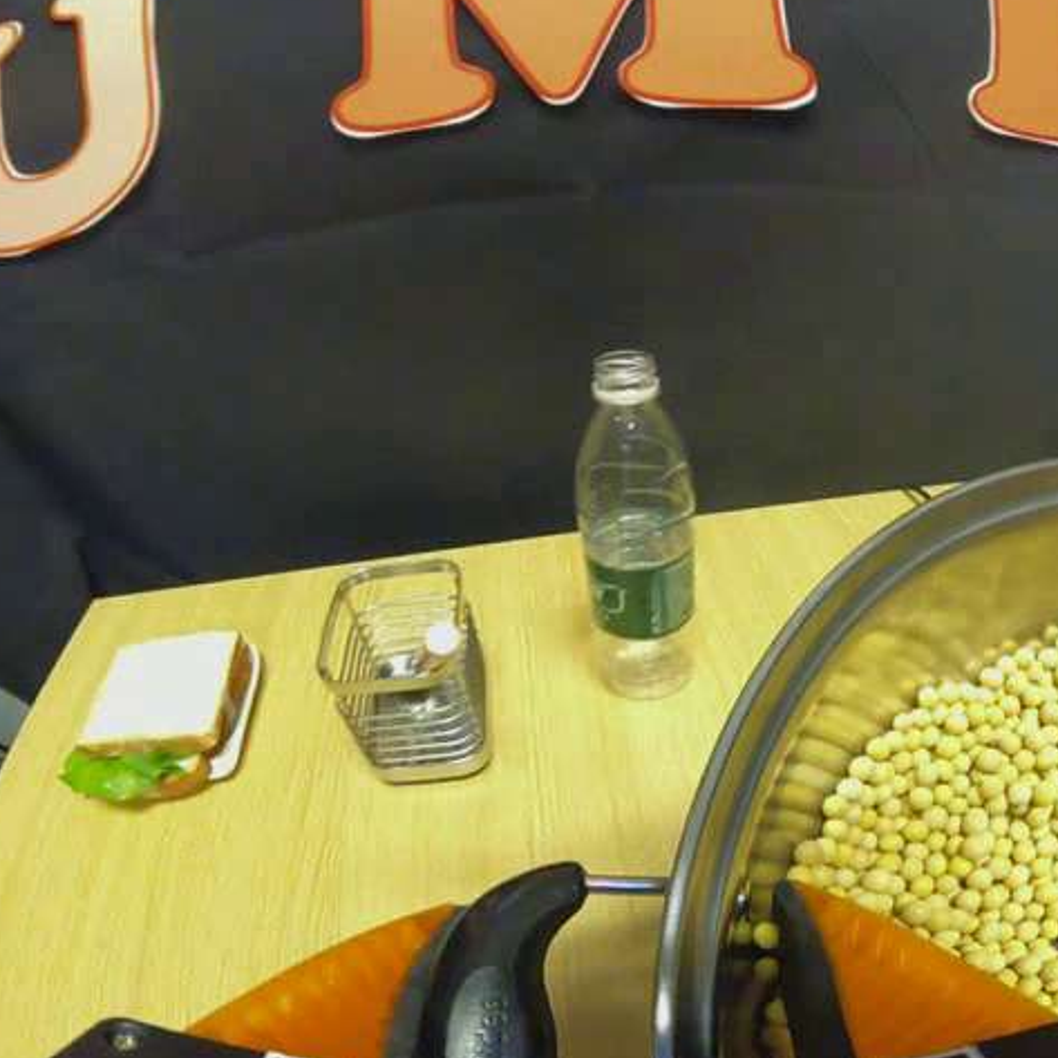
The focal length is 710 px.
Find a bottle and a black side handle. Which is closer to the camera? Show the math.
Bottle: pixel (634, 457), depth ~ 30.7 cm
Black side handle: pixel (493, 1043), depth ~ 8.5 cm
Compare the depths: 8.5 < 30.7
Closer: black side handle
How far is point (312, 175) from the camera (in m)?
0.379
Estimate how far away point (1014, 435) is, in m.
0.606
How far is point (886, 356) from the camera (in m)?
0.532
